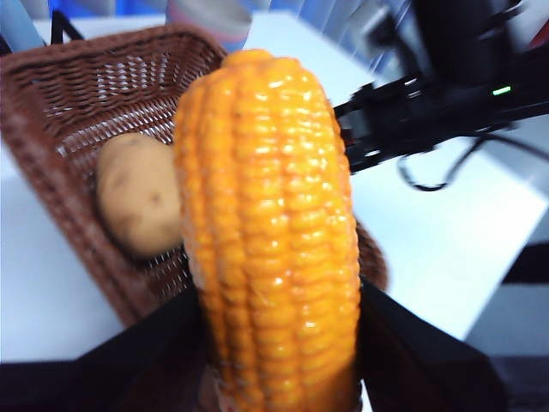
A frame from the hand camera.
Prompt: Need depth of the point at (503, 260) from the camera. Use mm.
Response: 645 mm.

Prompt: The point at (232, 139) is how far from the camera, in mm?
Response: 88 mm.

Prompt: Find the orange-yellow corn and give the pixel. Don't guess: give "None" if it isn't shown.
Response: (265, 232)

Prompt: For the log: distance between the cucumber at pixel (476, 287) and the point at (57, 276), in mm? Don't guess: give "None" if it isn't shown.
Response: None

